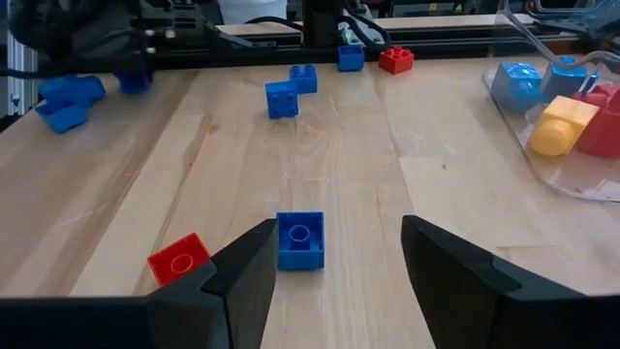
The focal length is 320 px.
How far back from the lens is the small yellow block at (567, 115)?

approx. 26.3 cm

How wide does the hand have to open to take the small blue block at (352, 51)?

approx. 3.3 cm

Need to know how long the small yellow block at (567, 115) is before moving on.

approx. 5.7 cm

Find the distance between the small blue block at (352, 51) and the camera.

approx. 41.9 cm

